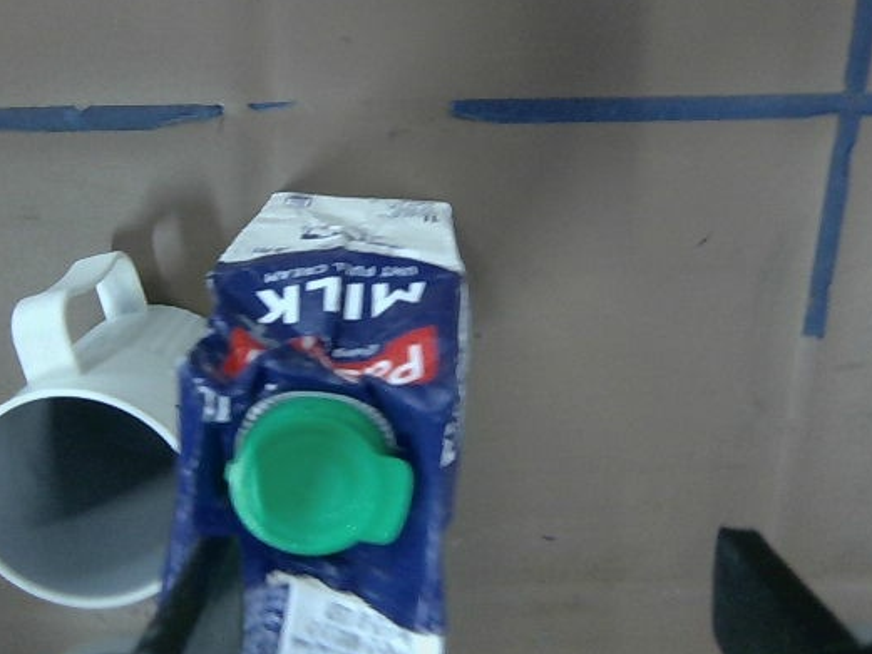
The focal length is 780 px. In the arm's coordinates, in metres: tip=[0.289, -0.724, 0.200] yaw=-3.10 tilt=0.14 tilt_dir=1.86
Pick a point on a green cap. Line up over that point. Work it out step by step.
Green cap: pixel (320, 487)
Where the gripper would land: (464, 501)
Error right in the image ≈ -0.032 m
Error up in the image ≈ 0.009 m
Image right, in the arm's axes = (cos(yaw), sin(yaw)) = (cos(-3.10), sin(-3.10)) = (-0.999, -0.042)
Image up, in the arm's axes = (-sin(yaw), cos(yaw)) = (0.042, -0.999)
Move = error right · image right + error up · image up = -0.032 · (-0.999, -0.042) + 0.009 · (0.042, -0.999) = (0.032, -0.008) m
New position = tip + move = (0.289, -0.724) + (0.032, -0.008) = (0.321, -0.732) m
Length of the move = √(0.032² + (-0.008)²) = 0.033 m
Lined up already (within 0.02 m)? 0.033 ≥ 0.02, so no
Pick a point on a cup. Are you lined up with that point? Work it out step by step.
Cup: pixel (64, 472)
Where the gripper would land: (464, 501)
Error right in the image ≈ -0.146 m
Error up in the image ≈ -0.049 m (measured parallel to the ground, though from here the point appears above the landing spot)
Image right, in the arm's axes = (cos(yaw), sin(yaw)) = (cos(-3.10), sin(-3.10)) = (-0.999, -0.042)
Image up, in the arm's axes = (-sin(yaw), cos(yaw)) = (0.042, -0.999)
Move = error right · image right + error up · image up = -0.146 · (-0.999, -0.042) + (-0.049) · (0.042, -0.999) = (0.144, 0.055) m
New position = tip + move = (0.289, -0.724) + (0.144, 0.055) = (0.433, -0.669) m
Length of the move = √(0.144² + 0.055²) = 0.154 m
Lined up (within 0.02 m)? 0.154 ≥ 0.02, so no
